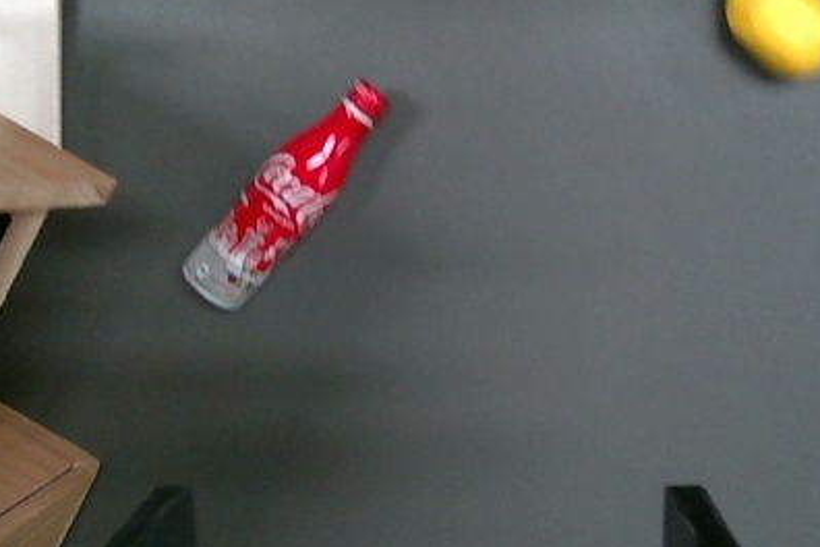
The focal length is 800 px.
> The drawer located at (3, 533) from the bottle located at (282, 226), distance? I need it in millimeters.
about 274 mm
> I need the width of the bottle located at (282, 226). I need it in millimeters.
about 55 mm
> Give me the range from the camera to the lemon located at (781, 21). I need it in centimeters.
about 52.4 cm
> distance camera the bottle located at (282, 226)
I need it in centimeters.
about 56.4 cm
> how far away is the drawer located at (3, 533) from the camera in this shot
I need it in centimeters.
about 52.7 cm
